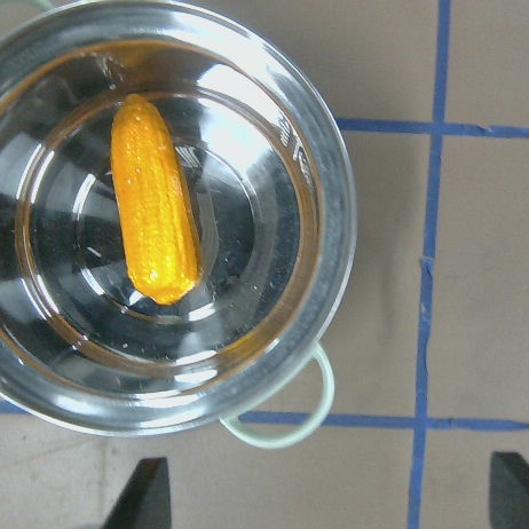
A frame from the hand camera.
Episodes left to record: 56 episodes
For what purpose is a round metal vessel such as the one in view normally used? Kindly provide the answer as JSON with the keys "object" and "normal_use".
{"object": "round metal vessel", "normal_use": "holding or cooking food"}
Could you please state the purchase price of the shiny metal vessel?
The purchase price of the metal vessel cannot be determined from the photo.
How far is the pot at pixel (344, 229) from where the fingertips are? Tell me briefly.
About 15.8cm from the pot at pixel (344, 229).
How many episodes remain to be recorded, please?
56 episodes
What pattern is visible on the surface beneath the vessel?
The surface bears a grid of blue lines separating beige areas.
